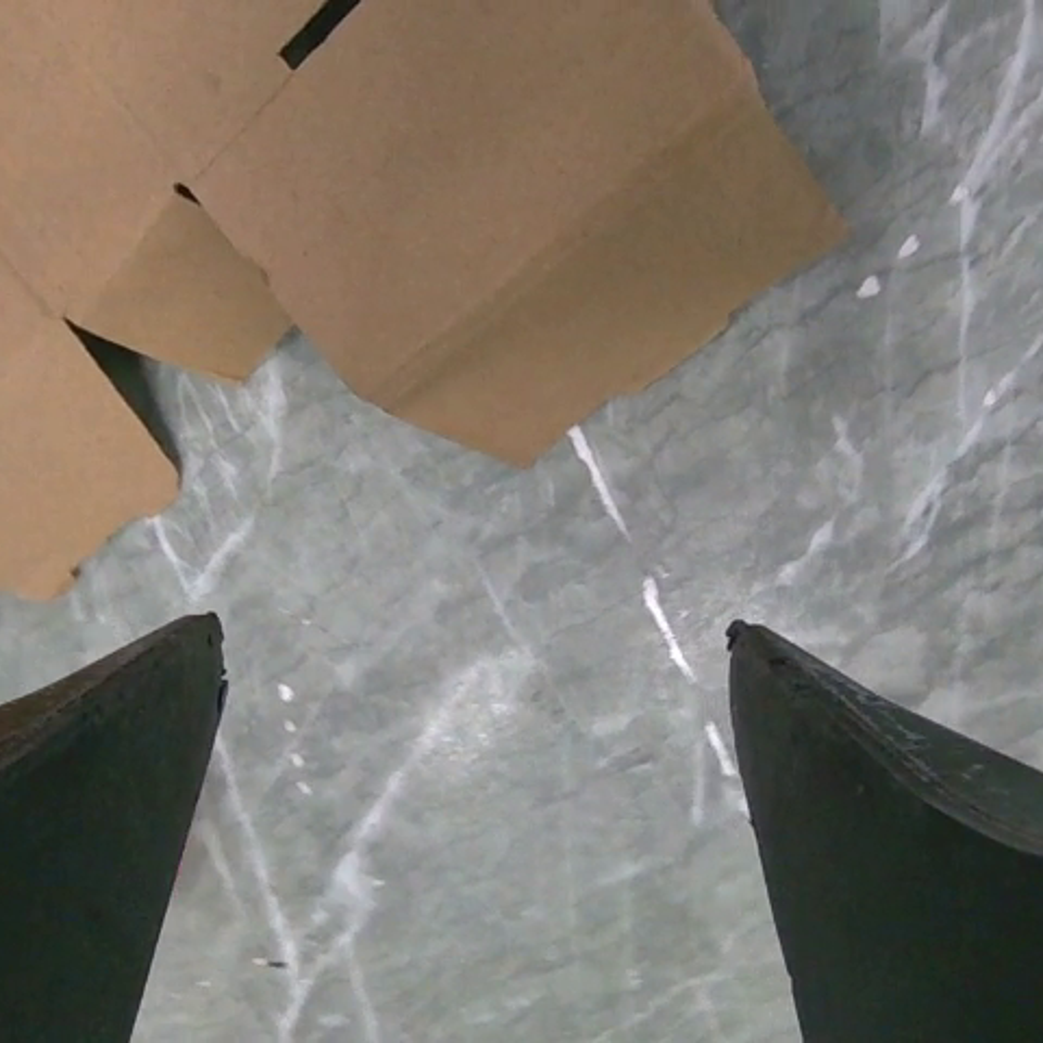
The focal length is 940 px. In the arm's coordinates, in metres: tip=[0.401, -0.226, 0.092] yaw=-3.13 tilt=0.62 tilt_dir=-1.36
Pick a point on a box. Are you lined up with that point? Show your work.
Box: pixel (459, 174)
Where the gripper would land if it went straight down: (531, 511)
Offset right in the picture ≈ -0.007 m
Offset up in the picture ≈ 0.071 m
Picture right, in the arm's axes = (cos(yaw), sin(yaw)) = (cos(-3.13), sin(-3.13)) = (-1.000, -0.012)
Picture up, in the arm's axes = (-sin(yaw), cos(yaw)) = (0.012, -1.000)
Move = offset right × picture right + offset up × picture up = -0.007 × (-1.000, -0.012) + 0.071 × (0.012, -1.000) = (0.008, -0.071) m
Goal = tip + move = (0.401, -0.226) + (0.008, -0.071) = (0.409, -0.297) m
Length of the move = √(0.008² + (-0.071)²) = 0.071 m
Lined up (within 0.02 m)? 0.071 ≥ 0.02, so no
